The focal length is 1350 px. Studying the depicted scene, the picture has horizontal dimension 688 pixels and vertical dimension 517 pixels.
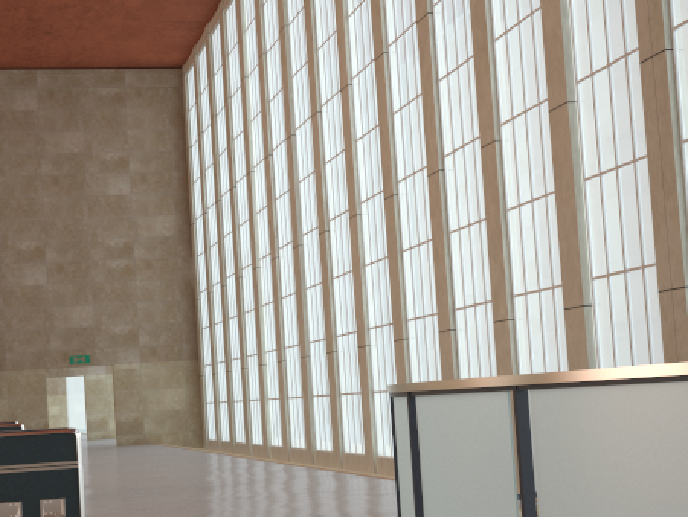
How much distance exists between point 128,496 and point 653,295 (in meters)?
10.9

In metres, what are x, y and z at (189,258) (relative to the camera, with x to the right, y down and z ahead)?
(-7.13, 0.01, 62.19)

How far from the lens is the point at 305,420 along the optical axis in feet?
139

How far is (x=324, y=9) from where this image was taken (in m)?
38.9

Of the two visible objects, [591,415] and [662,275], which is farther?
[662,275]

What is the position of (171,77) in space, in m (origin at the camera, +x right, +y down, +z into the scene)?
(-8.02, -8.42, 62.74)

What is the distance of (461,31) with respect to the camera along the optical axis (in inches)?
1124

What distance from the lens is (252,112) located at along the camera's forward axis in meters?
48.9

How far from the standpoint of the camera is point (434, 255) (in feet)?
99.1

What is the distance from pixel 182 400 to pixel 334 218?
25.1 meters

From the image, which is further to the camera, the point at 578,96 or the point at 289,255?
the point at 289,255

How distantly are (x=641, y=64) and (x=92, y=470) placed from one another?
885 inches

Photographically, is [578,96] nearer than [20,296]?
Yes

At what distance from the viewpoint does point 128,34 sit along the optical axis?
56.7 m

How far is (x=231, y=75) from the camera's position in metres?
52.4

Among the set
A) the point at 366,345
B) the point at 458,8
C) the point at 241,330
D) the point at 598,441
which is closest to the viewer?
the point at 598,441

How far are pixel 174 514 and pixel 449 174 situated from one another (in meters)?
11.6

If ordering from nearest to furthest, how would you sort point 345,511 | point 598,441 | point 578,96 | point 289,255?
point 598,441
point 345,511
point 578,96
point 289,255

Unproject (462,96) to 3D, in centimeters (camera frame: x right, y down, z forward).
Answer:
(248, -337, 2857)

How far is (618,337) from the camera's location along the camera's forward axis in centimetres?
2219

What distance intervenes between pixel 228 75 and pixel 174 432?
1758cm

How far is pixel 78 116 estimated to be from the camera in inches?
2424

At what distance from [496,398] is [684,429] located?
2071mm
